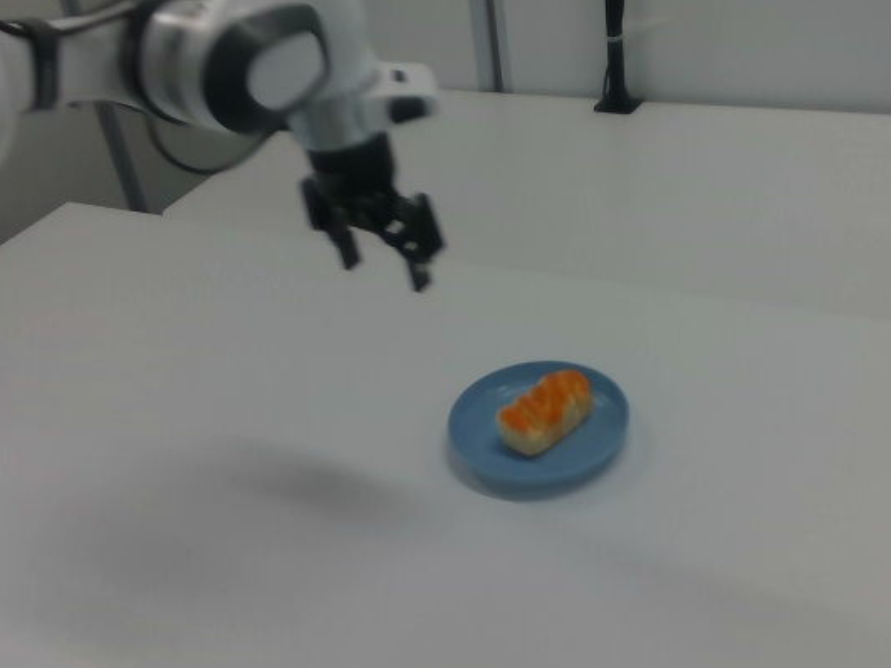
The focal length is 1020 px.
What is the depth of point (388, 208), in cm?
90.7
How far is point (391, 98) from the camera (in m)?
0.844
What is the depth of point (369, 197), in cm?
91.0
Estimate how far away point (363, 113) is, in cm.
84.1
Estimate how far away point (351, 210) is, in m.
0.940
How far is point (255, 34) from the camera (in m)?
0.730
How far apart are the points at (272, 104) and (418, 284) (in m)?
0.258
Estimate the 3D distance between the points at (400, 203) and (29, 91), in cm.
31.3
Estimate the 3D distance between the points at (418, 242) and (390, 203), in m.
0.043
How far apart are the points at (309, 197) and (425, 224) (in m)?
0.132
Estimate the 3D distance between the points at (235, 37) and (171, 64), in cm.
5.5
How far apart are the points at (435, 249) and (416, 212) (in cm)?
4.4
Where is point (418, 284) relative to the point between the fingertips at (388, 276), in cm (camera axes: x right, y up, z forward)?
3.1, -0.9, -3.8
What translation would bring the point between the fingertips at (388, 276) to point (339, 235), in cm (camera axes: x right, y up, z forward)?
-4.7, 3.9, -0.4
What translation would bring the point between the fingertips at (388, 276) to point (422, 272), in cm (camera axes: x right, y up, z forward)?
3.5, 0.1, -5.0
